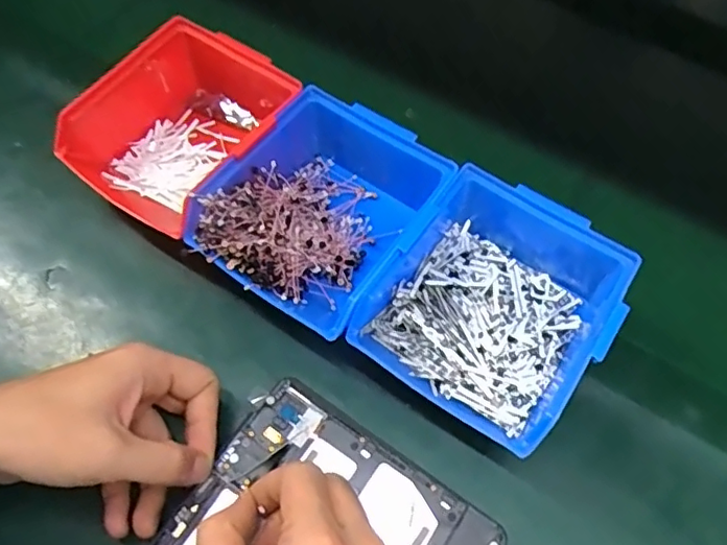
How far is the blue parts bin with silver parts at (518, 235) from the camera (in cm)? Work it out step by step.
Opposite edges: (564, 207), (430, 402)
Physical size ≈ 14.5 cm
Size in pixels = sqrt((564 - 430)^2 + (402 - 207)^2) = 237 px
Focal length ≈ 600 px
Depth = focal length * physical size / size in pixels = 600 * 14.5 / 237 = 36.7 cm
